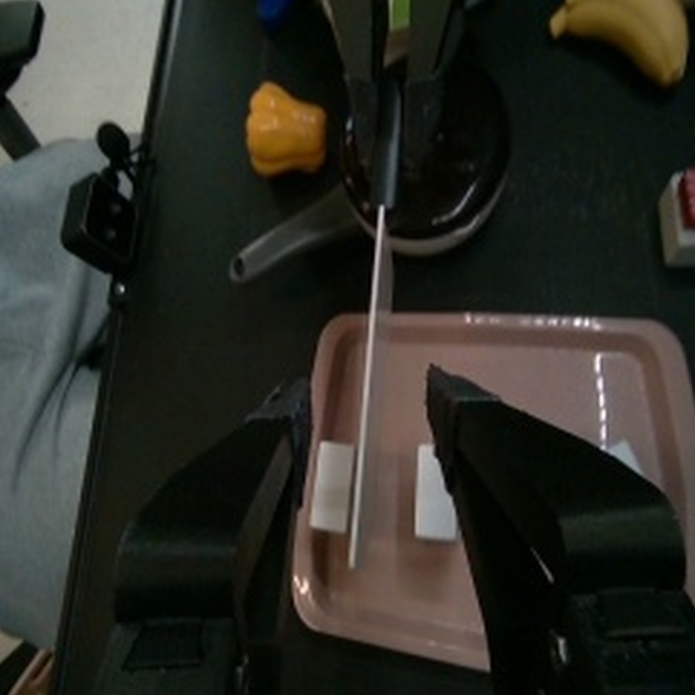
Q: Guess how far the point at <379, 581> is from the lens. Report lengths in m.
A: 0.26
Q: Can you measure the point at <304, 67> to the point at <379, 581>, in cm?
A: 34
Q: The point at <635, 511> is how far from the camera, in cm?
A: 7
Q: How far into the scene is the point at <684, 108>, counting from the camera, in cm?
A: 32
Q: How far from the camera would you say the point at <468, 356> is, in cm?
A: 29
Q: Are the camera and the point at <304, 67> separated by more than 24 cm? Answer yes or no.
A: yes
